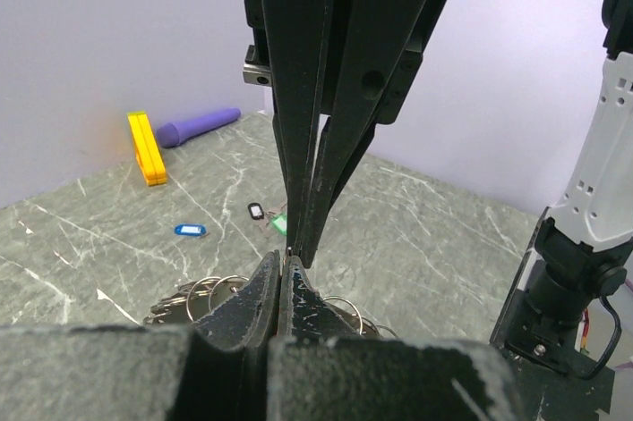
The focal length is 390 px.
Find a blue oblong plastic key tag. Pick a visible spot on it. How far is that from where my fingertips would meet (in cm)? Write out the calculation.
Where the fingertips would meet: pixel (284, 262), depth: about 14.9 cm
Blue oblong plastic key tag: pixel (192, 230), depth: about 60.2 cm
Forward = object depth - fingertip depth = 60.2 - 14.9 = 45.3 cm
Right of the fingertips: about -16.3 cm
Down from the fingertips: about 0.3 cm
Distance = sqrt(forward^2 + right^2 + down^2) = sqrt(45.3^2 + (-16.3)^2 + 0.3^2) = 48.1 cm
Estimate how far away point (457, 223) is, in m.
0.671
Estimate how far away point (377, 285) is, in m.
0.538
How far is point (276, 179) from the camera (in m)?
0.750
